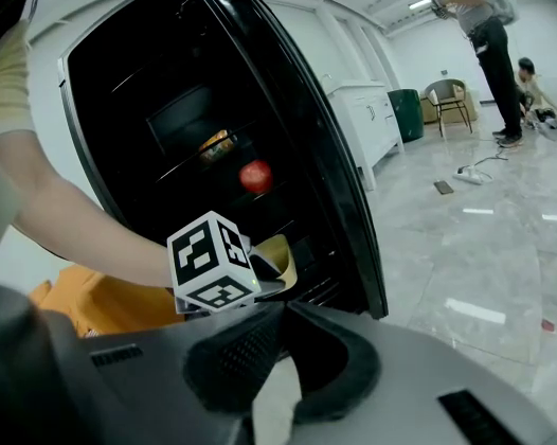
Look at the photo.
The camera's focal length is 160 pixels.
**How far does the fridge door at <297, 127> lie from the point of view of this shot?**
Seen from the camera, the fridge door at <297, 127> lies at a depth of 213 millimetres.

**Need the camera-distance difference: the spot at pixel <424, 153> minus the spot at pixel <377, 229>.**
The range offset of the spot at pixel <424, 153> beyond the spot at pixel <377, 229> is 392 millimetres.

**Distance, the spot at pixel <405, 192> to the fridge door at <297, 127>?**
As the crow flies, the spot at pixel <405, 192> to the fridge door at <297, 127> is 970 millimetres.

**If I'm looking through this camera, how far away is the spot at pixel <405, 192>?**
The spot at pixel <405, 192> lies at roughly 822 millimetres from the camera.

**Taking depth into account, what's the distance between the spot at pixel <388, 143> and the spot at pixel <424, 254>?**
A string stretched from the spot at pixel <388, 143> to the spot at pixel <424, 254> would measure 1162 millimetres.

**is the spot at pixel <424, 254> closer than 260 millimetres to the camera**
no

